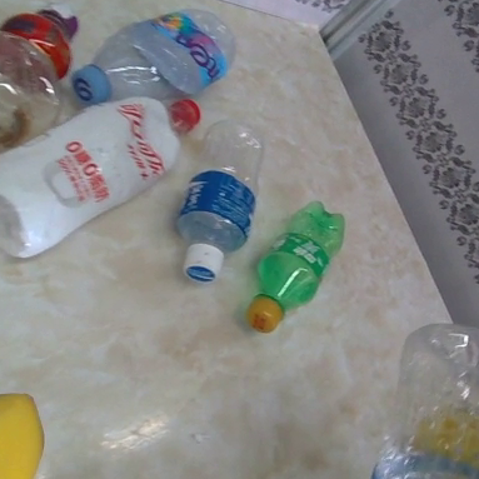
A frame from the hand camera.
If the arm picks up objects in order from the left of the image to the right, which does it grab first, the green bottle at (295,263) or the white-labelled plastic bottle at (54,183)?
The white-labelled plastic bottle.

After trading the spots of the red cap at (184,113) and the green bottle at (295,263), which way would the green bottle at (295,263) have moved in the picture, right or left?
Left.

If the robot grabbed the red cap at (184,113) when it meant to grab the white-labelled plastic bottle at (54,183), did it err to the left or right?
Right.

